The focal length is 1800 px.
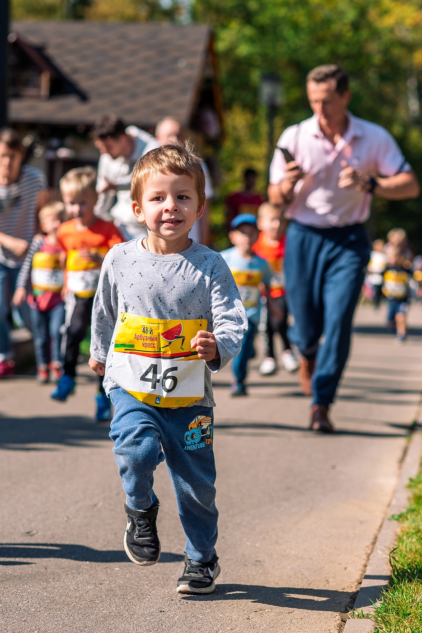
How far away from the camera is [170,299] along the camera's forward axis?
21.9 feet

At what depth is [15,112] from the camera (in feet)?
132

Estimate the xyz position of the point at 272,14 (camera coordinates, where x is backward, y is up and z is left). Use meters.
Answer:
(-69.69, 11.67, -2.36)

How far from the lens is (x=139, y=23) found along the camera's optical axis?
46.8m

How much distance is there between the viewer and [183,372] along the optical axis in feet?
21.9

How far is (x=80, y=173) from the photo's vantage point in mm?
13805

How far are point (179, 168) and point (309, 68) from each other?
64.4 meters

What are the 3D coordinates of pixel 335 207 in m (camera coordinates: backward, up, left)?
(-12.92, 0.78, -0.89)

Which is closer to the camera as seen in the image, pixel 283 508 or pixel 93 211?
pixel 283 508

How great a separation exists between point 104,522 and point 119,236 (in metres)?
5.21

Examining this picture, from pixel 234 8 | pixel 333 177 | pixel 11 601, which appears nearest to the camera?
pixel 11 601

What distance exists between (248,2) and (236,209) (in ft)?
147

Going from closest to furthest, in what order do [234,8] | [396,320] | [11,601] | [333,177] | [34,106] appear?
[11,601] < [333,177] < [396,320] < [34,106] < [234,8]

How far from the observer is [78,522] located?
29.2ft

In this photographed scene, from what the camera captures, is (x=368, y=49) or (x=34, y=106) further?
(x=368, y=49)

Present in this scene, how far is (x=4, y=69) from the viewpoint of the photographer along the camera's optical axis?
2031 cm

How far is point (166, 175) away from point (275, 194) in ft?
20.9

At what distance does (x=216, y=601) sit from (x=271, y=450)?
536 cm

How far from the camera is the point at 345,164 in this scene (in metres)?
12.8

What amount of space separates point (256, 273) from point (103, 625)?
10.1 metres

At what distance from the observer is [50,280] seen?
17.3 m

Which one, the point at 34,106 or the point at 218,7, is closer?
the point at 34,106

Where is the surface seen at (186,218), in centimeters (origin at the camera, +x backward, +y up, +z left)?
(-657, 36, 9)
